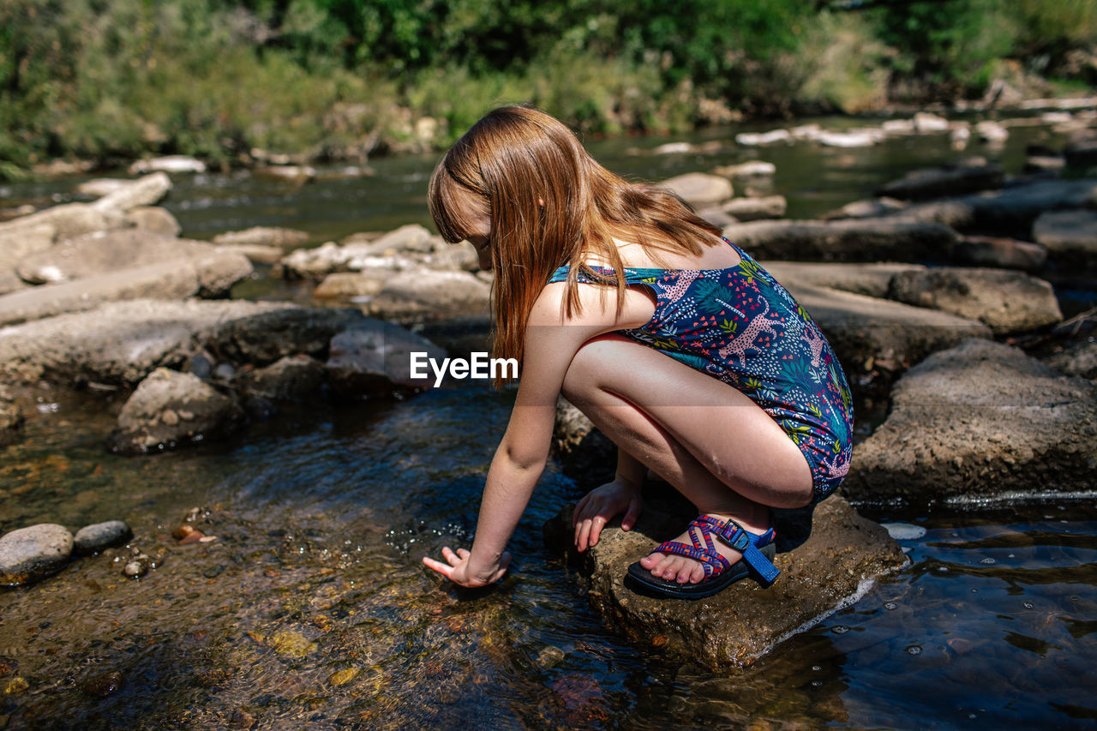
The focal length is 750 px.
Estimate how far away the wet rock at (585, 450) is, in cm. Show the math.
Edges: (555, 418), (613, 475)
Actual size ~ 28.2 cm
Size in pixels = sqrt((613 - 555)**2 + (475 - 418)**2) = 81 px
Distance = focal length * actual size / size in pixels = 750 * 28.2 / 81 = 261.1 cm
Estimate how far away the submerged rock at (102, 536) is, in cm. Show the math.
Edges: (73, 547), (130, 527)
Actual size ~ 17.7 cm
Size in pixels = sqrt((130 - 73)**2 + (547 - 527)**2) = 60 px
Distance = focal length * actual size / size in pixels = 750 * 17.7 / 60 = 221.2 cm
